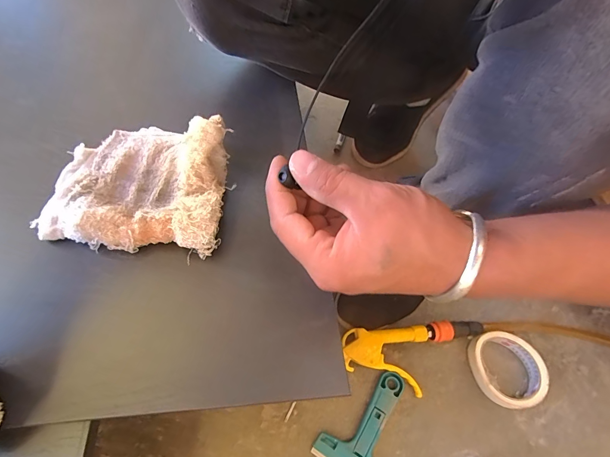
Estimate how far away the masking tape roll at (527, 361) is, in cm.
45.8
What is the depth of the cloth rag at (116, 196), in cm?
32.5
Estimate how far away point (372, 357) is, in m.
0.445
